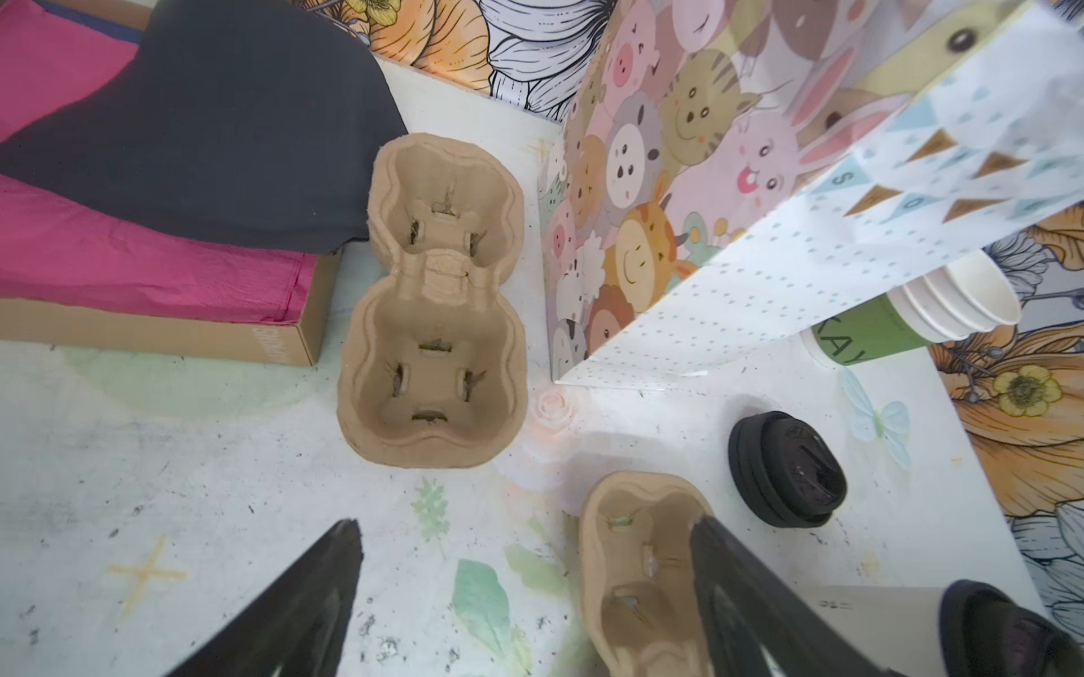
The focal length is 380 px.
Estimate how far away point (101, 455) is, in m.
0.202
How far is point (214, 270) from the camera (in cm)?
22.3
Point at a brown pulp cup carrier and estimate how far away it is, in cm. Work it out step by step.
Pixel: (435, 348)
Opposite edges: (423, 467), (464, 143)
Size in pixels = √((464 − 423)² + (467 − 143)²) = 327 px
Real size ≈ 21.4 cm
Depth = focal length × real size ÷ size in pixels = 380 × 21.4 ÷ 327 = 24.9 cm
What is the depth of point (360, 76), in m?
0.287
